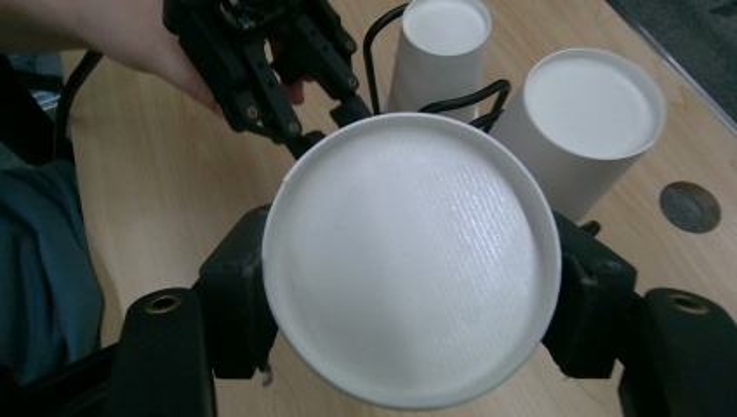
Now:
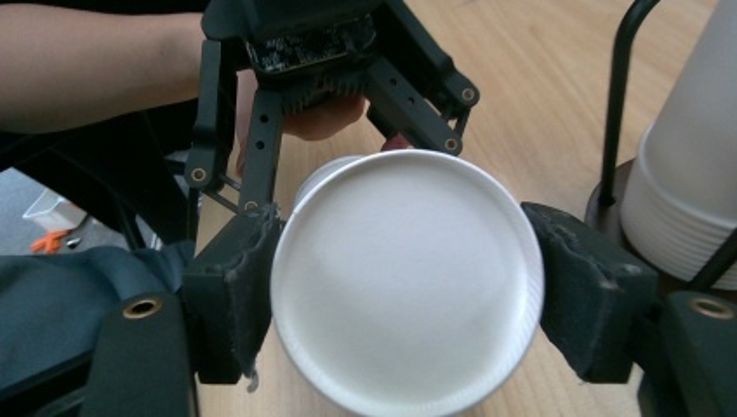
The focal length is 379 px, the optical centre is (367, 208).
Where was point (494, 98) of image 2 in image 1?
hidden
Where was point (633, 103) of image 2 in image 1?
hidden
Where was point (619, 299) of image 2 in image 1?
on the gripper
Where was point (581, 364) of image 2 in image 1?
on the gripper
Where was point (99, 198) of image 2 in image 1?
out of view
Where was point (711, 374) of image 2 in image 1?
on the gripper
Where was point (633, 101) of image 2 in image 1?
hidden
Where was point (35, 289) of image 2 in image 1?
out of view
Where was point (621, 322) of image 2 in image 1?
on the gripper
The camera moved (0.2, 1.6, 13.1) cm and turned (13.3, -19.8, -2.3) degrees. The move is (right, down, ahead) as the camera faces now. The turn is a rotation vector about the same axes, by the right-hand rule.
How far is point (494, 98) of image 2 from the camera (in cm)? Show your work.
In image 1: hidden, so can't triangulate
Depth by eye ≈ 31.0 cm
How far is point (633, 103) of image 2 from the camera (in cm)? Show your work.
In image 1: hidden, so can't triangulate
Depth by eye ≈ 26.1 cm
